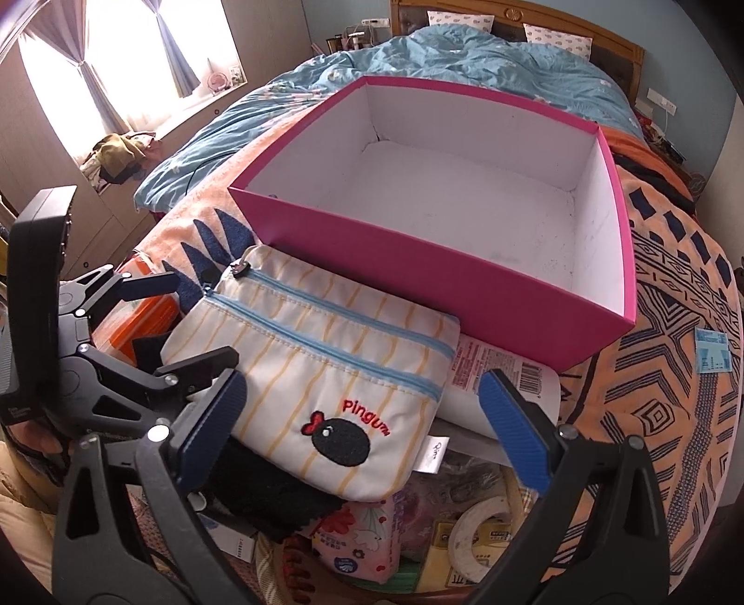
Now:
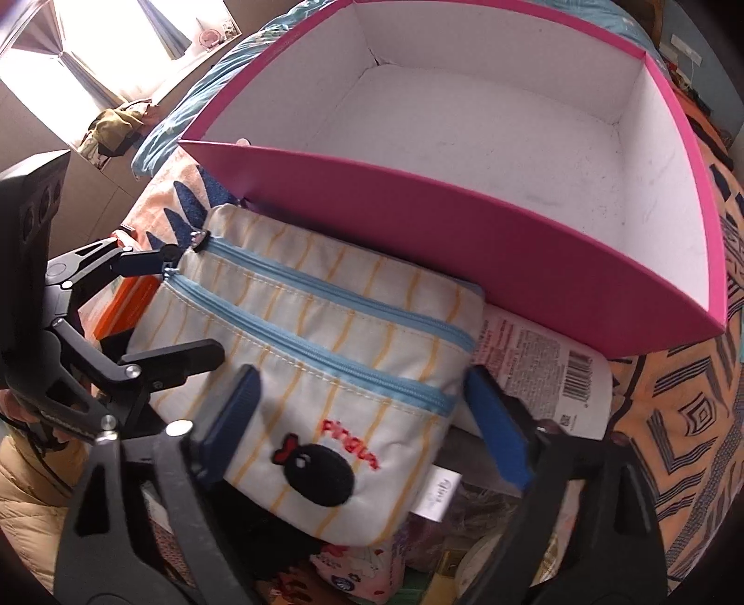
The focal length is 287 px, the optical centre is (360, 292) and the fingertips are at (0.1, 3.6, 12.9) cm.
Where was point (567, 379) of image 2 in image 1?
[522, 380]
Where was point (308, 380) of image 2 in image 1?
[332, 372]
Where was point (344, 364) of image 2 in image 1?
[361, 361]
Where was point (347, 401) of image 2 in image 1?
[364, 386]
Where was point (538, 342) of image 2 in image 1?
[498, 356]
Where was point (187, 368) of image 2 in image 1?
[212, 373]
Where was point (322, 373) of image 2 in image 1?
[344, 366]
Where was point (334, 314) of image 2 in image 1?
[353, 329]
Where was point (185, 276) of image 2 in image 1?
[223, 295]
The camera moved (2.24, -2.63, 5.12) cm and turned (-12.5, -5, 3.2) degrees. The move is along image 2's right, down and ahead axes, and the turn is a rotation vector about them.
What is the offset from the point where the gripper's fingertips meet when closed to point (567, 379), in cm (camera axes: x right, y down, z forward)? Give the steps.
Match in image 1: (522, 380)
Lens distortion: large, but it has little effect on this depth
Corrected for the turn = (522, 380) rotated by (12.5, 5, -3.2) degrees = (553, 308)
Disparity in y = 308 − 379 = -71 px
Pixels from centre = 308 − 292 = 16 px
Depth = (focal length × move down − pixels from centre × move ahead) / disparity = (287 × (-2.63) − 16 × 5.12) / (-71) = (-754.81 − 81.92) / (-71) = -836.73 / (-71) = 11.8 cm
Right of the camera ≈ 11.0 cm
Down from the camera ≈ 4.6 cm
From the fingertips = (right, down, depth) − fingertips = (11.0, 4.6, 11.8) − (0.1, 3.6, 12.9) = (10.9, 1.0, -1.1) cm
If I closed now, would that point be between the fingertips? no
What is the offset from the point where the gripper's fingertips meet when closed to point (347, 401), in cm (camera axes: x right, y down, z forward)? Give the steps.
Match in image 1: (364, 386)
Lens distortion: small
Corrected for the turn = (364, 386) rotated by (12.5, 5, -3.2) degrees = (392, 320)
Disparity in y = 320 − 401 = -81 px
Pixels from centre = 320 − 292 = 28 px
Depth = (focal length × move down − pixels from centre × move ahead) / disparity = (287 × (-2.63) − 28 × 5.12) / (-81) = (-754.81 − 143.36) / (-81) = -898.17 / (-81) = 11.1 cm
Right of the camera ≈ -0.5 cm
Down from the camera ≈ 4.5 cm
From the fingertips = (right, down, depth) − fingertips = (-0.5, 4.5, 11.1) − (0.1, 3.6, 12.9) = (-0.6, 0.9, -1.8) cm
If I closed now, would that point be between the fingertips? yes
